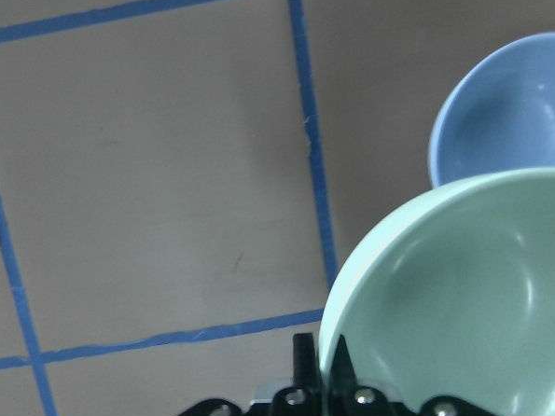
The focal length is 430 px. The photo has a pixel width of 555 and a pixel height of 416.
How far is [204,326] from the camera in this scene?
1.108 ft

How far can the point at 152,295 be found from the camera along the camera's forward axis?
0.34 m

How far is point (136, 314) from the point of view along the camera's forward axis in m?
0.34

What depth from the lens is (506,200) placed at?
0.15 m

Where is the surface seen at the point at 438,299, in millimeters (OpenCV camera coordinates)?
(66, 37, 175)

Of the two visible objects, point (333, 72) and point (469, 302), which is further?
point (333, 72)

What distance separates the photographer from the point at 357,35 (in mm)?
298

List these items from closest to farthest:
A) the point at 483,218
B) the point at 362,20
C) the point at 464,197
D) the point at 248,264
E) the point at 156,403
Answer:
the point at 464,197
the point at 483,218
the point at 362,20
the point at 248,264
the point at 156,403

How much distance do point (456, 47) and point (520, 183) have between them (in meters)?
0.20

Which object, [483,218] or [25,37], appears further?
[25,37]

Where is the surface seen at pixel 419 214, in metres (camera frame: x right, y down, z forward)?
(0.045, 0.002, 0.136)

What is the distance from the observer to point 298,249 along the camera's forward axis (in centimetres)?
32.6

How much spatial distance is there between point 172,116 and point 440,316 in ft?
0.73

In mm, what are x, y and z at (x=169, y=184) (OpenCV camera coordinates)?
(-79, -17, 319)

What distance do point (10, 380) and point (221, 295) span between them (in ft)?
0.61

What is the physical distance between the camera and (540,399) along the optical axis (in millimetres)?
173

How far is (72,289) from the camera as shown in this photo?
335 millimetres

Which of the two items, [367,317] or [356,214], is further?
[356,214]

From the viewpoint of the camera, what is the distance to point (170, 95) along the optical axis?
1.009 ft

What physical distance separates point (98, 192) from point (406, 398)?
0.25 metres

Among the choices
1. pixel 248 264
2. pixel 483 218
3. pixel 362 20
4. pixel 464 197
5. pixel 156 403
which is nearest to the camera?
pixel 464 197

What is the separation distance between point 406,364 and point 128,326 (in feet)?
0.78

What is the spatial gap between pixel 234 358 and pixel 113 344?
9.6cm
